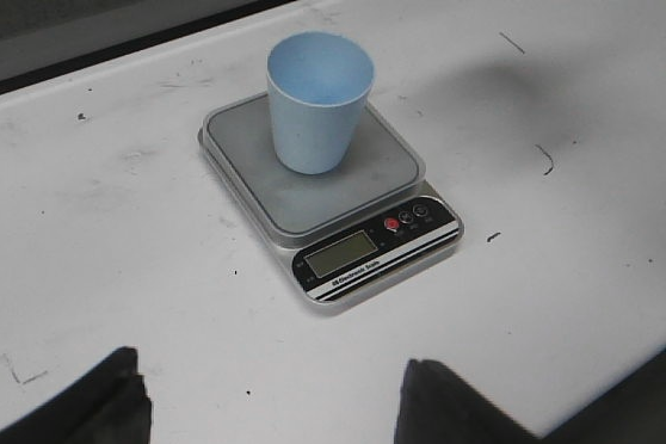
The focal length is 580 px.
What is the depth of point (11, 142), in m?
0.510
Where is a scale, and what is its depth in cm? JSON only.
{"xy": [351, 229], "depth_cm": 45.1}
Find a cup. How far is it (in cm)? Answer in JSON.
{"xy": [320, 71], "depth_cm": 43.2}
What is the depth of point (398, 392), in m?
0.402
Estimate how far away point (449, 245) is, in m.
0.455
